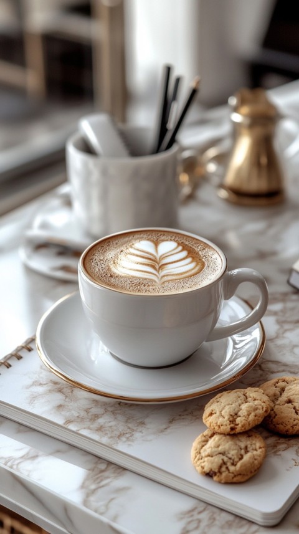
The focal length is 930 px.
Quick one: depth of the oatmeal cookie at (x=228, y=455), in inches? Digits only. 22.8
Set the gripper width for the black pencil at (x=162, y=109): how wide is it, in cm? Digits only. 0.8
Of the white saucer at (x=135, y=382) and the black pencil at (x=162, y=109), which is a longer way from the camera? black pencil
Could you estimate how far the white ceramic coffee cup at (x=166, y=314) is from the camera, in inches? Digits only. 24.7
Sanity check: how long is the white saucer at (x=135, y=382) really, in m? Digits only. 0.154
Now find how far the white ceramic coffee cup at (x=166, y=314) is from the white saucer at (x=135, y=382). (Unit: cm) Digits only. 5.5
